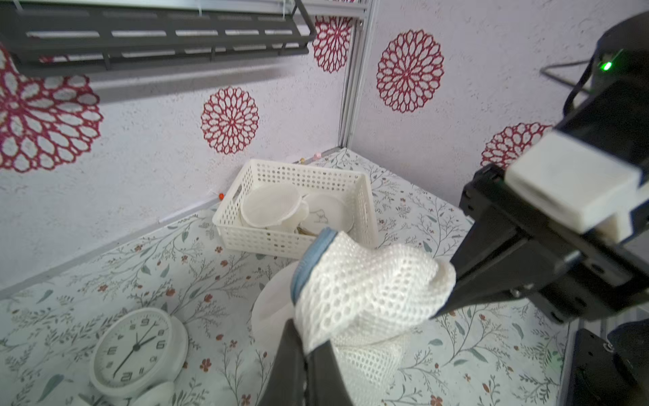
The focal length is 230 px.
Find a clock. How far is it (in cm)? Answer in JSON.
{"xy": [140, 350], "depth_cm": 31.2}
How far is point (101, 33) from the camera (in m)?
0.30
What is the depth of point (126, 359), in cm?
30.4
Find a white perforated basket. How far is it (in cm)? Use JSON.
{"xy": [345, 183], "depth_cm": 65.7}
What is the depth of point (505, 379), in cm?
36.0
